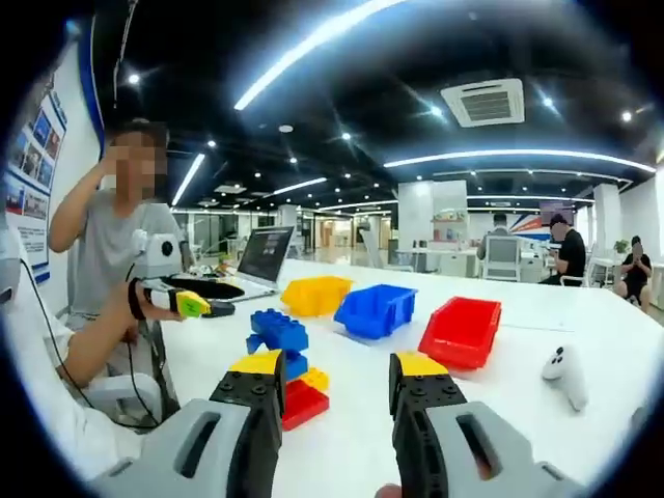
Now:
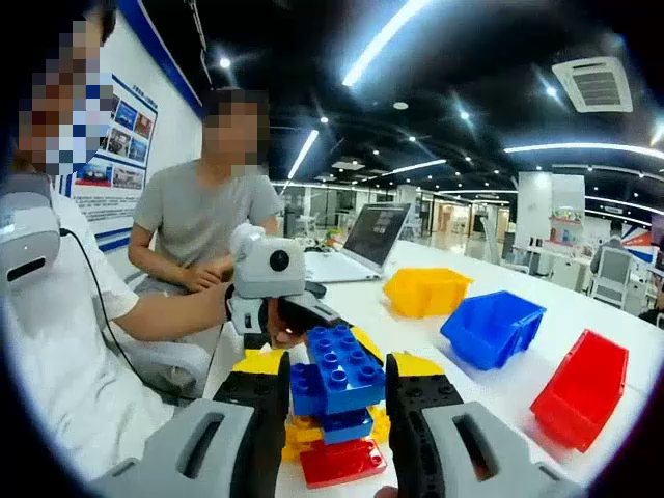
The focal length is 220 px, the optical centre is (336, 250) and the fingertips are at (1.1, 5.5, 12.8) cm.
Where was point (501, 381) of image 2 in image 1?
[393, 343]
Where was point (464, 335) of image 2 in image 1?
[354, 319]
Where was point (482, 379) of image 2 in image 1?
[378, 344]
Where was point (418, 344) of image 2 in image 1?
[320, 332]
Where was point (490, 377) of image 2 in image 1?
[383, 342]
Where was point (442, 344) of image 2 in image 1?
[338, 329]
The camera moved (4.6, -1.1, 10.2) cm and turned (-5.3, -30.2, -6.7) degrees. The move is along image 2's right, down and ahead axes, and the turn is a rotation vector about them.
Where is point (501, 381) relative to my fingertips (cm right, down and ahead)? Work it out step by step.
Match in image 1: (393, 343)
Lens distortion: too large to triangulate
Depth ≈ 19.3 cm
Right of the camera ≈ 22.4 cm
Down from the camera ≈ 17.7 cm
Offset = (right, down, depth) − fingertips = (22.4, 17.7, 19.3) − (1.1, 5.5, 12.8) = (21.3, 12.2, 6.5) cm
Between the fingers? no
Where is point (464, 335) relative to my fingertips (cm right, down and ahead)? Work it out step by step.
Match in image 1: (354, 319)
Lens distortion: too large to triangulate
Depth ≈ 25.9 cm
Right of the camera ≈ 18.3 cm
Down from the camera ≈ 12.2 cm
Offset = (right, down, depth) − fingertips = (18.3, 12.2, 25.9) − (1.1, 5.5, 12.8) = (17.2, 6.7, 13.1) cm
Between the fingers? no
